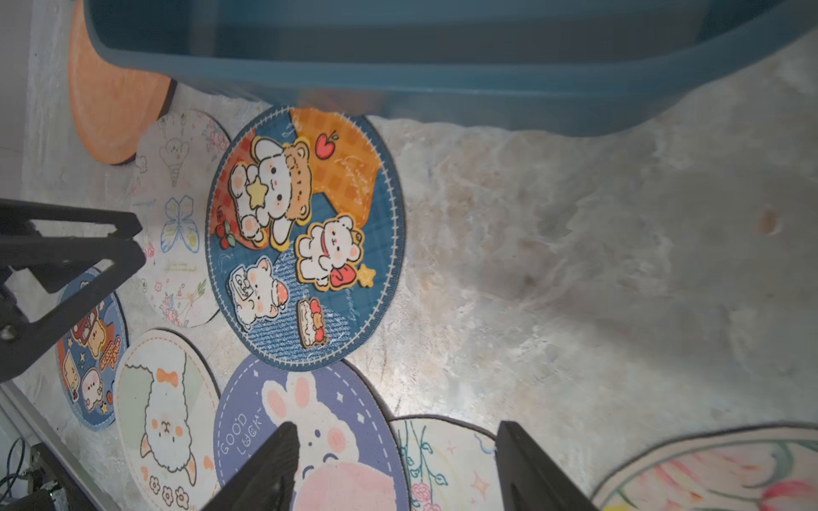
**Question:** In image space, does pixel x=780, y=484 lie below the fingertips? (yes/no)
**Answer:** yes

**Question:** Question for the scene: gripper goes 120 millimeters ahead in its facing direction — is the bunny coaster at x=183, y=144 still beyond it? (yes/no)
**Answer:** yes

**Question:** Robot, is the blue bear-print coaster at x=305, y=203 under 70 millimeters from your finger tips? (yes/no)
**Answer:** no

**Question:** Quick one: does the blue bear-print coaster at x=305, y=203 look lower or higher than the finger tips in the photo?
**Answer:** higher

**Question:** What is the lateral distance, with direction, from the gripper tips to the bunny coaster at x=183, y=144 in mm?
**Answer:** left: 202

